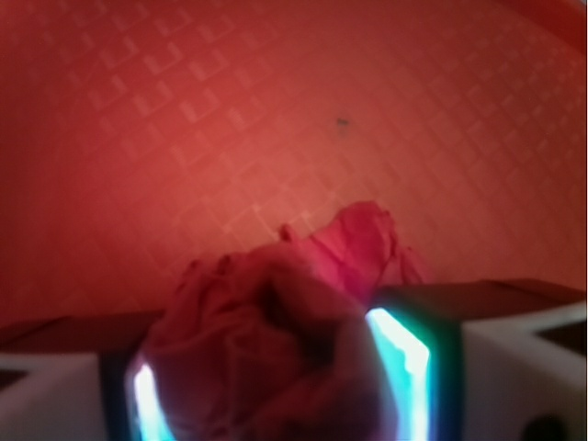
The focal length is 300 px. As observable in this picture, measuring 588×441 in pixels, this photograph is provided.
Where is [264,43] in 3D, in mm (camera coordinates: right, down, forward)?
(-5, -58, 95)

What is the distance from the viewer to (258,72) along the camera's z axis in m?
0.093

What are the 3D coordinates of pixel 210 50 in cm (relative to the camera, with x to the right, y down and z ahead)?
(-2.1, -5.5, 9.2)

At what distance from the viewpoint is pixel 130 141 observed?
0.086m

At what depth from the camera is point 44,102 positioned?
8.5 centimetres

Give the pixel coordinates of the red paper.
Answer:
(277,341)

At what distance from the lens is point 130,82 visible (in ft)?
0.290

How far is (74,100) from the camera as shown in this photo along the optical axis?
8.6 cm

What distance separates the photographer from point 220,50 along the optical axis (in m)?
0.093

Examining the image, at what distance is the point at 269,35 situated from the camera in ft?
0.312

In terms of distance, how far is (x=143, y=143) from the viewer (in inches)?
3.41
